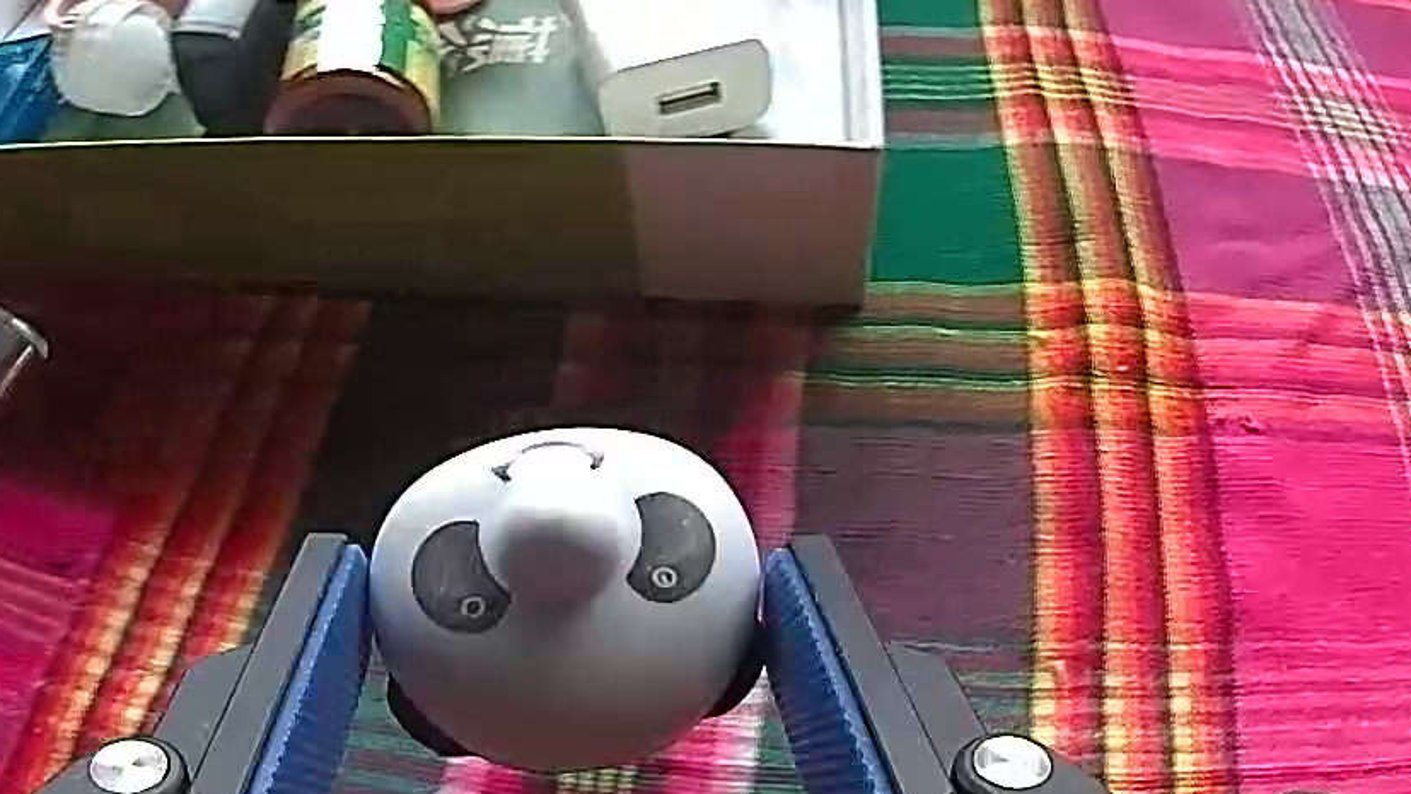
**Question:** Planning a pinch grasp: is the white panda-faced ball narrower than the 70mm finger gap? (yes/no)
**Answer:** yes

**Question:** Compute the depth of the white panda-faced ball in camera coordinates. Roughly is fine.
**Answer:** 108mm

